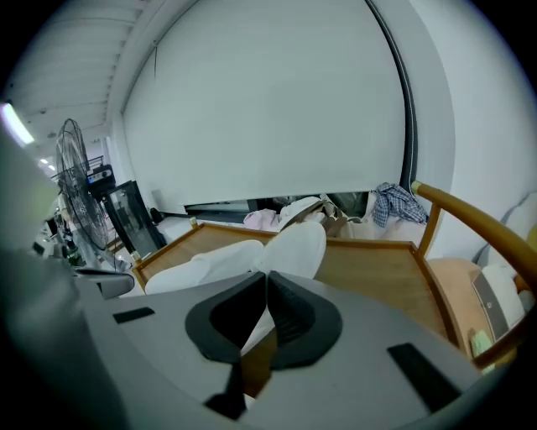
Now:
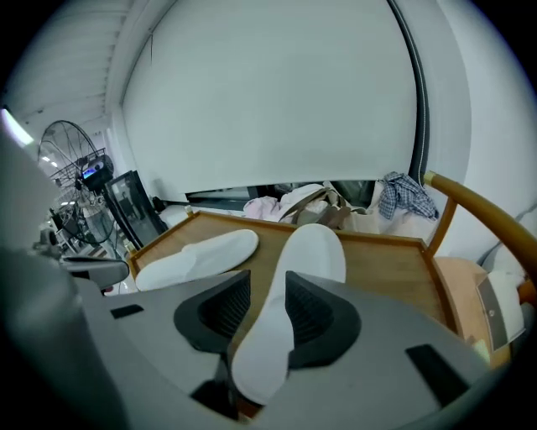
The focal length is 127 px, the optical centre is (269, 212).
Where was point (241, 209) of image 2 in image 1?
[241, 221]
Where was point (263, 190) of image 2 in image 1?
[262, 203]
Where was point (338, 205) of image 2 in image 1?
[335, 216]
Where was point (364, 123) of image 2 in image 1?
[356, 139]
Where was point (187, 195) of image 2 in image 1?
[186, 207]
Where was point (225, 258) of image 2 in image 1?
[235, 266]
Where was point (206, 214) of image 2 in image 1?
[211, 226]
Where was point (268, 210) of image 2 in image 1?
[268, 222]
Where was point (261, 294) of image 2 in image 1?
hidden
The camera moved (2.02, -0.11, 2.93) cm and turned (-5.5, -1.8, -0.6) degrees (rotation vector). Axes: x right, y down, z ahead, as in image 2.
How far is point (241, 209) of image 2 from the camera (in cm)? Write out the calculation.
Match in image 1: (241, 221)
Lens distortion: small
Without the rotation = (241, 221) rotated by (5.5, 1.8, 0.6) degrees = (245, 209)
Shift in x = 245 - 241 = 4 px, too small to triangulate
Depth ≈ 100.3 cm
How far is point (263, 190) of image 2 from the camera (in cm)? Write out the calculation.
Match in image 1: (262, 203)
Lens distortion: small
Without the rotation = (262, 203) rotated by (5.5, 1.8, 0.6) degrees = (266, 191)
Shift in x = 266 - 263 = 3 px, too small to triangulate
Depth ≈ 83.0 cm
